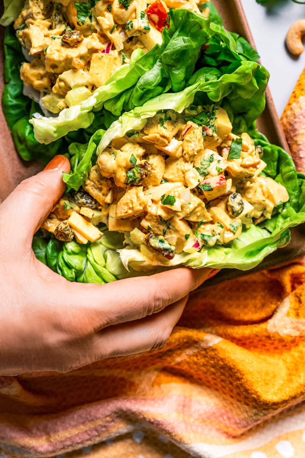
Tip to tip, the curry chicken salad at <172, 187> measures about 127mm.
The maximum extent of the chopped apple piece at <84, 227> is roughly 21mm.
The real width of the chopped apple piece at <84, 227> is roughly 8mm.
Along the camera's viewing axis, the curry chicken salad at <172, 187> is 324mm out.
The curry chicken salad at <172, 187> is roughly 78mm across.
